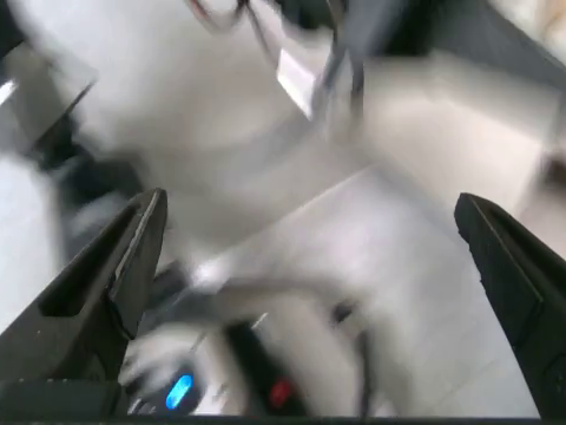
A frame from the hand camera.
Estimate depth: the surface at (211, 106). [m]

0.761 m

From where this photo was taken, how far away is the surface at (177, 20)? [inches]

24.8 in

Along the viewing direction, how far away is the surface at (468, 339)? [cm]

76.1 cm

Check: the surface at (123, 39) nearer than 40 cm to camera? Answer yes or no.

No

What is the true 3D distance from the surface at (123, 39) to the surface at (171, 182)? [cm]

30.9 cm

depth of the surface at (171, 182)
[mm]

842 mm

